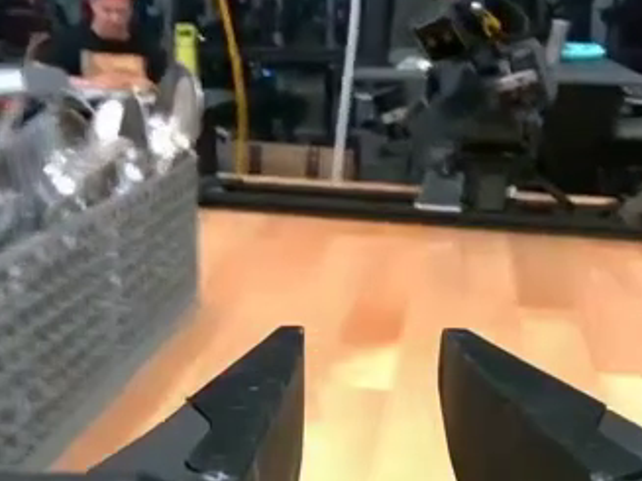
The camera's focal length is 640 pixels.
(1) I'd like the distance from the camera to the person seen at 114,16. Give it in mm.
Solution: 2900 millimeters
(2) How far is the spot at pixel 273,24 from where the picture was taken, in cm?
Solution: 353.2 centimeters
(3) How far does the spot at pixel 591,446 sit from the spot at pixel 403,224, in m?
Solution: 0.693 meters
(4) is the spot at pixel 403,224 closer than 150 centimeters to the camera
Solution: Yes
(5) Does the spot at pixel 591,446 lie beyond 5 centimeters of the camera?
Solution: Yes
